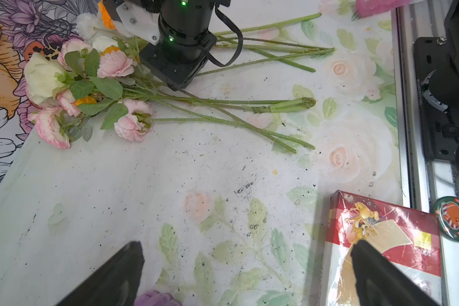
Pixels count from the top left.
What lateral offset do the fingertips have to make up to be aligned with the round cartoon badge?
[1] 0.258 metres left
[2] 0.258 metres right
2
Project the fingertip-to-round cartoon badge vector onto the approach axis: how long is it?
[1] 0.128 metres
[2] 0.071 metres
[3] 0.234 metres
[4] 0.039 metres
1
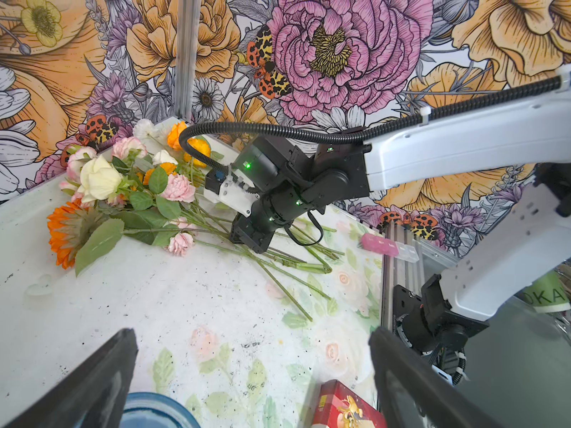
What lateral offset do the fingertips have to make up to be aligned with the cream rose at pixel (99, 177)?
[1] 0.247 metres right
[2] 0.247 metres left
2
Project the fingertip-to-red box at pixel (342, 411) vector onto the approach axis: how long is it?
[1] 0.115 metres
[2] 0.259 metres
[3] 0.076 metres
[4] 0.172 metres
1
